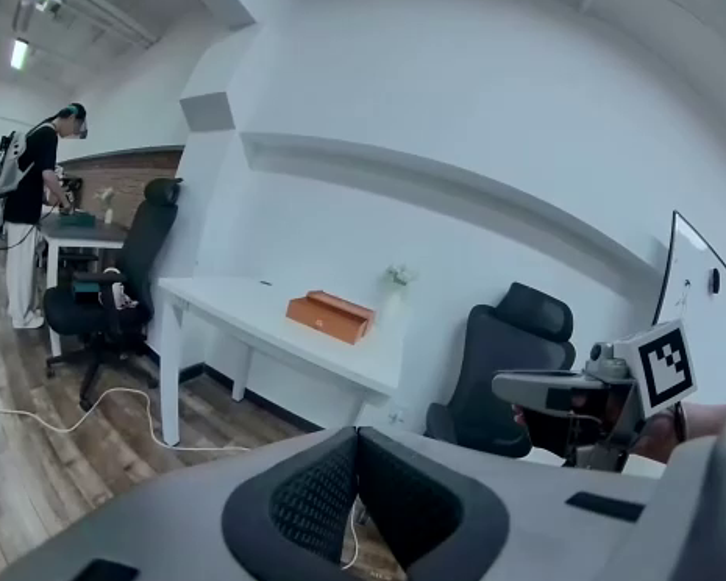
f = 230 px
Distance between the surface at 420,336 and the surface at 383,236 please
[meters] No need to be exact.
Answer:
0.54 meters
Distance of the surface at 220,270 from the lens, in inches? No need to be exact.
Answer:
54 inches
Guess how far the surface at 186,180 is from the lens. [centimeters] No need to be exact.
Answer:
123 centimeters
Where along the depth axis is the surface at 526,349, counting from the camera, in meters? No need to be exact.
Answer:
0.93 meters
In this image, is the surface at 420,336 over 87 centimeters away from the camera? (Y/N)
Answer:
Y
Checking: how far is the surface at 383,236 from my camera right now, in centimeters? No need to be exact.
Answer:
118 centimeters
